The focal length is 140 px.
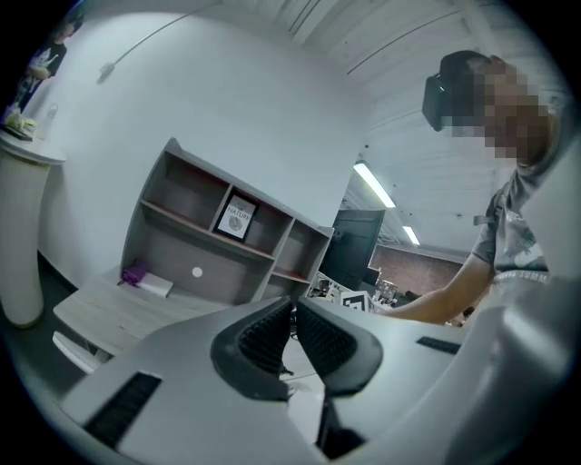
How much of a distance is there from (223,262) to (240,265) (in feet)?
0.276

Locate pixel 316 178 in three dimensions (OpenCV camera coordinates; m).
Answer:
(0.150, -0.331, 0.809)

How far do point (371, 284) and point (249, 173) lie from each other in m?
2.608

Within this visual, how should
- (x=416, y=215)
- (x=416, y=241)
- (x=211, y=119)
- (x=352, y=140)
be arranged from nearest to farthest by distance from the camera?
(x=211, y=119)
(x=352, y=140)
(x=416, y=215)
(x=416, y=241)

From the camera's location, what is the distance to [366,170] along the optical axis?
1639 mm

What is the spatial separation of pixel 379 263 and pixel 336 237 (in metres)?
4.684

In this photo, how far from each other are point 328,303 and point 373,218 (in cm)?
117.1

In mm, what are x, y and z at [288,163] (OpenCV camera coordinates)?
(-22, -379, 717)

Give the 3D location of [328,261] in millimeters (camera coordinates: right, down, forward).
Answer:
(351, 285, 1300)

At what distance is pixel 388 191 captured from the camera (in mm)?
2394

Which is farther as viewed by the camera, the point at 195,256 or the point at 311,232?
the point at 311,232

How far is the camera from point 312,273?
2.472 ft

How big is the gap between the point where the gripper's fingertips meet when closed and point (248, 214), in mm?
590

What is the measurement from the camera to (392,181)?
6.798ft

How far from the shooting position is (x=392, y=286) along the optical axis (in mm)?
2026

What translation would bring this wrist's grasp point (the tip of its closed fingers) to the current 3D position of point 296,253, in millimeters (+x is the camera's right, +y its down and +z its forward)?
(17, 77, 700)

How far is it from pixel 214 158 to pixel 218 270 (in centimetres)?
54.3

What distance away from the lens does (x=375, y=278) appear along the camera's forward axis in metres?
2.200

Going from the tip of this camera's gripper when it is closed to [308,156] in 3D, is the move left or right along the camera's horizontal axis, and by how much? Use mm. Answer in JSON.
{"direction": "right", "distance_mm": 89}

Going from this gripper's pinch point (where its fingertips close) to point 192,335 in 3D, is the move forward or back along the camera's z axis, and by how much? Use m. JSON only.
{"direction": "back", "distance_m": 0.061}

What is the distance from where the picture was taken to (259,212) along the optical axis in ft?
2.236

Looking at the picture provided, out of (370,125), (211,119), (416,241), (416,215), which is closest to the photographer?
(211,119)

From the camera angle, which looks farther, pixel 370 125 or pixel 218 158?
pixel 370 125

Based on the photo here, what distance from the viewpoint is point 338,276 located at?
1130 mm

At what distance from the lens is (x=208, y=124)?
0.510 m

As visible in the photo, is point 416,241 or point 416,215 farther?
point 416,241

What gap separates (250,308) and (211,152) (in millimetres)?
720
